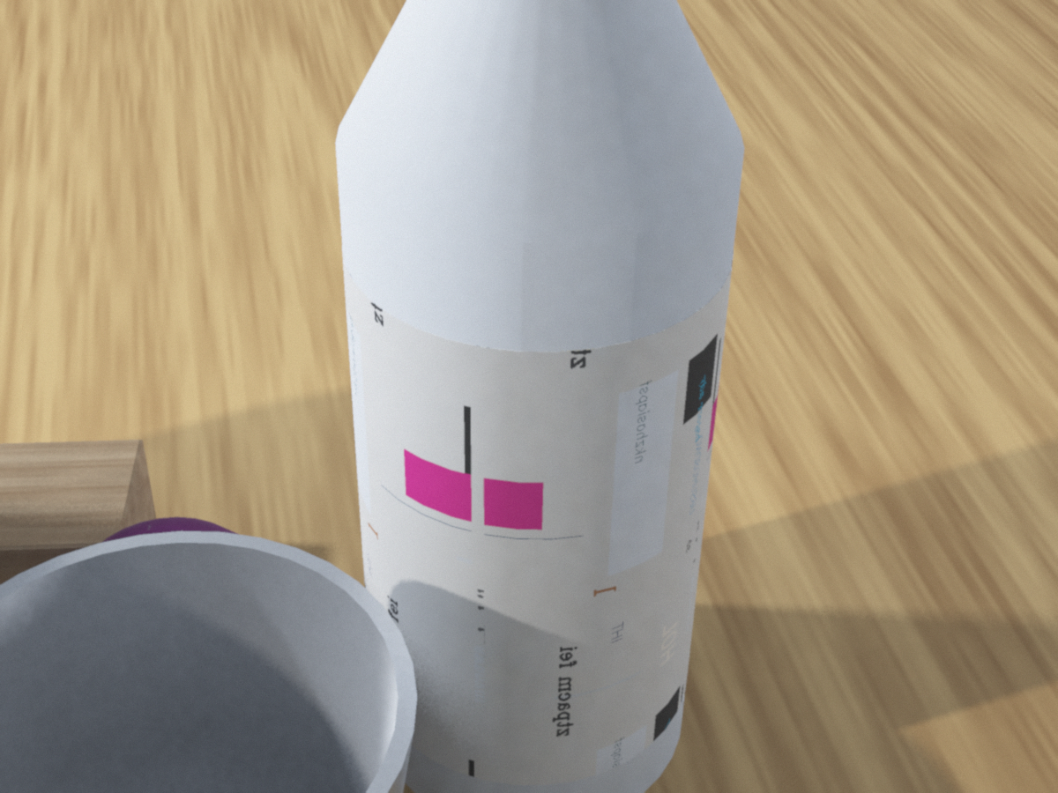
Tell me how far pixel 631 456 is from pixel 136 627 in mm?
94

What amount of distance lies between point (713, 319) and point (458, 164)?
57 mm

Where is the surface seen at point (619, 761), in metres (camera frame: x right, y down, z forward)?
(0.019, 0.075, 0.319)

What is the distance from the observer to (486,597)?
0.285m

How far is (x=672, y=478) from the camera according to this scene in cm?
28.0

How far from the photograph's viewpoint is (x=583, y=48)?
23.5 centimetres

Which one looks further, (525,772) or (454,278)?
(525,772)

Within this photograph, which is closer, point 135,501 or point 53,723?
point 53,723

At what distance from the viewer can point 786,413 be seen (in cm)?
44.1

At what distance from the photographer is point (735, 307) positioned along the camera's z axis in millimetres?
485

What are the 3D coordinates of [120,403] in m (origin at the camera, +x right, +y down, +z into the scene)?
(-0.116, 0.002, 0.440)

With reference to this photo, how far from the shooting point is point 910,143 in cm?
57.5

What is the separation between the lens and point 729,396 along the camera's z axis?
1.468 ft

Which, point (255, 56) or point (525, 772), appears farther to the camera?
point (255, 56)

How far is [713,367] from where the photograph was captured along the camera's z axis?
277 millimetres

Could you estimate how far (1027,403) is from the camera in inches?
17.58

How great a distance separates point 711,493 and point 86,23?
14.98 inches

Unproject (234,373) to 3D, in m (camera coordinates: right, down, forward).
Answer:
(-0.086, -0.007, 0.453)

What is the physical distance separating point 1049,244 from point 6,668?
14.91 inches

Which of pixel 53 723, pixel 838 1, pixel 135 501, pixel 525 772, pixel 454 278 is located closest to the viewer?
pixel 454 278

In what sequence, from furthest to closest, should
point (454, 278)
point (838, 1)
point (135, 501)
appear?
point (838, 1)
point (135, 501)
point (454, 278)

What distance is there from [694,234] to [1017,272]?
0.287 m

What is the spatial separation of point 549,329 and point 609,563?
5.5 centimetres
